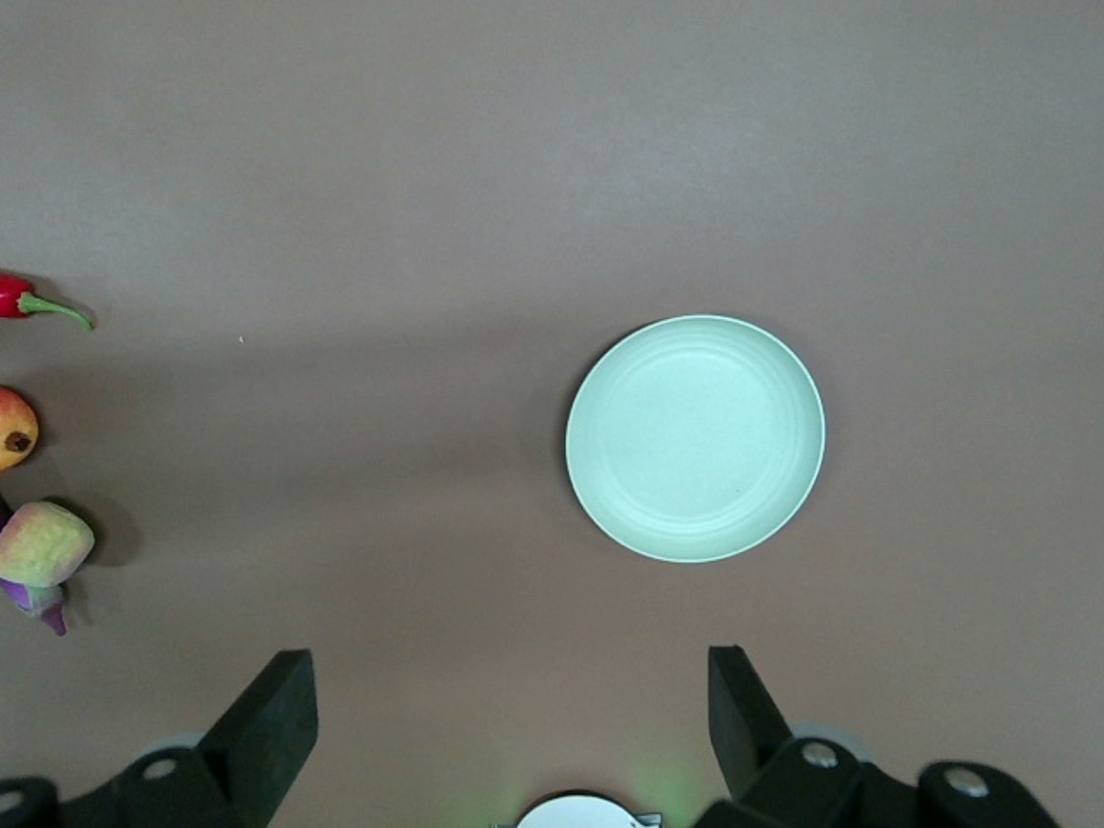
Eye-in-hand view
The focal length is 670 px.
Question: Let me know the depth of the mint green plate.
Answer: Approximately 58.9 centimetres.

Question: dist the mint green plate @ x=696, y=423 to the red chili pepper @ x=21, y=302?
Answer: Approximately 58.2 centimetres.

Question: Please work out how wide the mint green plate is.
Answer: Approximately 22.4 centimetres.

